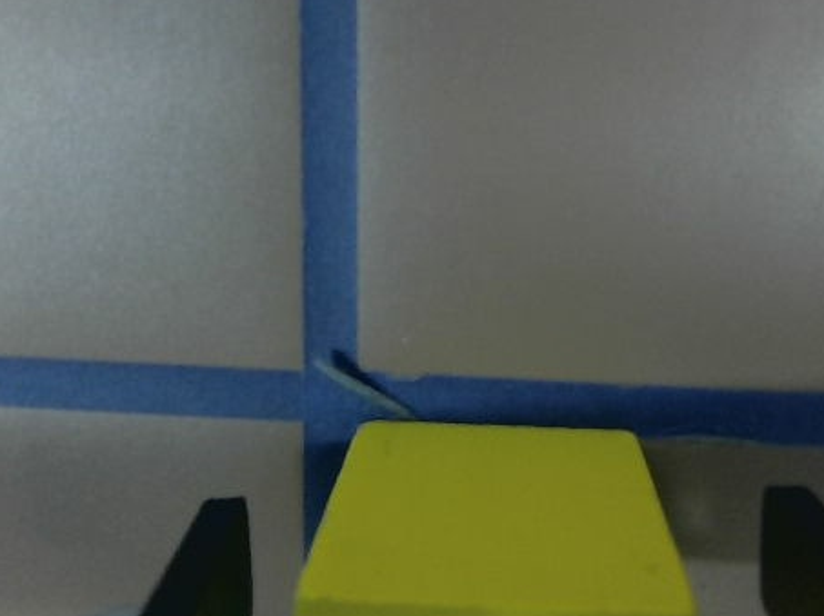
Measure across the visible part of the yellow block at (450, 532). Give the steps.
Actual size ≈ 5.4 cm
Edges: (317, 532), (670, 532)
Size in pixels = 670 - 317 = 353 px
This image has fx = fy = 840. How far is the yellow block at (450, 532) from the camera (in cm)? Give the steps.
Distance = focal length × actual size / size in pixels = 840 × 5.4 / 353 = 12.8 cm
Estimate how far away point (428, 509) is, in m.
0.135
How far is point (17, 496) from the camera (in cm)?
17.2
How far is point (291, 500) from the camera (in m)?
0.168
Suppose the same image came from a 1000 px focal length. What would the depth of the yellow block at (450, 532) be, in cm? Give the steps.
Distance = focal length × actual size / size in pixels = 1000 × 5.4 / 353 = 15.3 cm
